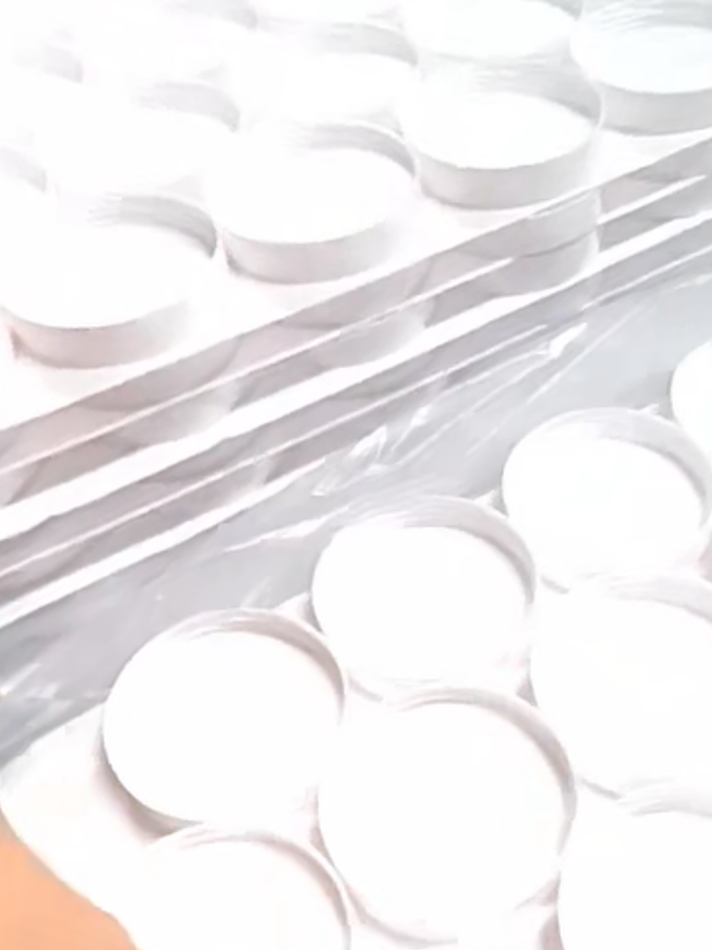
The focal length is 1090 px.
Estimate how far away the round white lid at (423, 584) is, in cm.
38.4
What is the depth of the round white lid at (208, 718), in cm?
35.7
